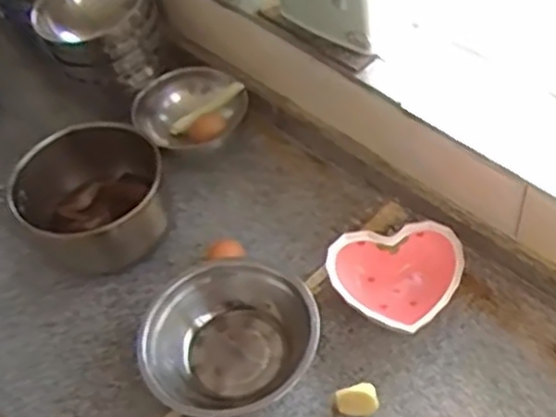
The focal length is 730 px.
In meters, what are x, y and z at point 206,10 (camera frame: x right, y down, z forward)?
(-0.085, -0.249, 0.984)

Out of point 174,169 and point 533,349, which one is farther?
point 174,169

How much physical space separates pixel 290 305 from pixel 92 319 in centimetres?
24.2

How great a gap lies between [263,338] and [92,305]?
0.201 m

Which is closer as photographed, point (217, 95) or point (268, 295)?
point (268, 295)

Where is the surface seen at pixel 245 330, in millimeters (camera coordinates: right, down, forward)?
(-35, 140, 842)

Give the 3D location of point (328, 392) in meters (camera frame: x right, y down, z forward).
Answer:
(0.054, 0.196, 0.770)

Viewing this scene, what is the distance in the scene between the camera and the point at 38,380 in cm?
84.3

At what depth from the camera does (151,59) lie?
3.246 feet

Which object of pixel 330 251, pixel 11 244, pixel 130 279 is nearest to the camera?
pixel 330 251

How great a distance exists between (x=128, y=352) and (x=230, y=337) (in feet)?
0.370

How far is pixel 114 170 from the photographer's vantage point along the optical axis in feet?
3.109

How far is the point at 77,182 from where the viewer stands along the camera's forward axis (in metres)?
0.955

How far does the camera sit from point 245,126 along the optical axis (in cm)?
95.1

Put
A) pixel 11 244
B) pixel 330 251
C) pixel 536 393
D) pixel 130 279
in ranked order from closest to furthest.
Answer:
pixel 536 393 < pixel 330 251 < pixel 130 279 < pixel 11 244

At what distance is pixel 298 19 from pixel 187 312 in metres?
0.364

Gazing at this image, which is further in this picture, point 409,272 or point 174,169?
point 174,169

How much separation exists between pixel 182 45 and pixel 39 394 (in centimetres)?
45.4

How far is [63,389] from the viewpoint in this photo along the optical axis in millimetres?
836

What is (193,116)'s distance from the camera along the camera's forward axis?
994mm

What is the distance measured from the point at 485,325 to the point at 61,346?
477 mm

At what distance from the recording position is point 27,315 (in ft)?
2.969

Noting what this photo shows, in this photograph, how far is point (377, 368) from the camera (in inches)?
30.50
